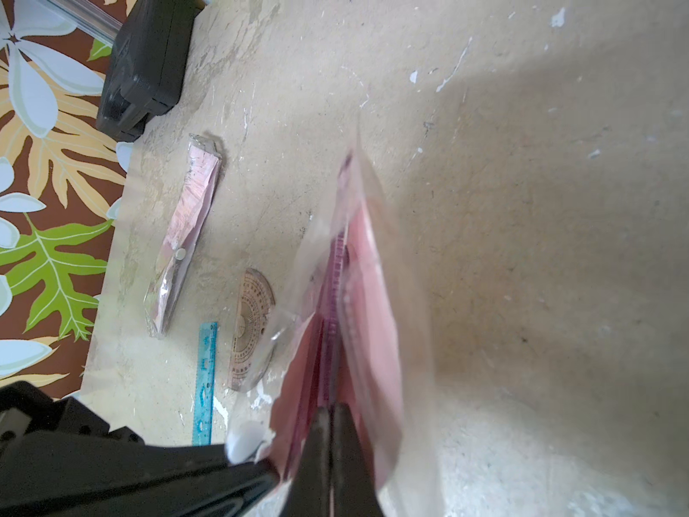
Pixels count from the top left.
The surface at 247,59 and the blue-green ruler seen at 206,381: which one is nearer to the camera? blue-green ruler seen at 206,381
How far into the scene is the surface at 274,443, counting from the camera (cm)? 9
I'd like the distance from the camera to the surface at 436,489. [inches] 6
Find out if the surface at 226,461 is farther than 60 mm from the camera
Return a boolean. true
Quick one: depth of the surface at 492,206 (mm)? 146
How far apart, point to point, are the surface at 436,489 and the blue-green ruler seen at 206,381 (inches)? 9
